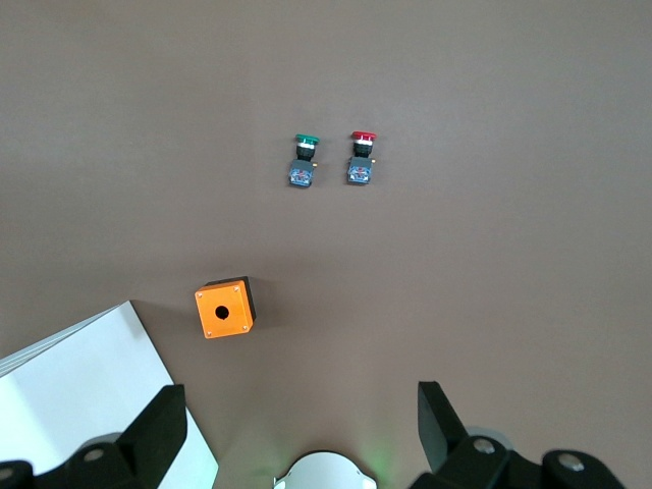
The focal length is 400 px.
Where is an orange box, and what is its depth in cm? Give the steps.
Location: (225, 303)
Edges: (198, 313), (251, 302)
Size in pixels = √((251 - 198)² + (313 - 302)²) = 54 px
Physical size ≈ 8.3 cm
Depth = focal length × physical size / size in pixels = 400 × 8.3 / 54 = 61.5 cm
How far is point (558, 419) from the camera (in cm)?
70.7
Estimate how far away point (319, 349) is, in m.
0.690
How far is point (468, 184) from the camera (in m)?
0.641
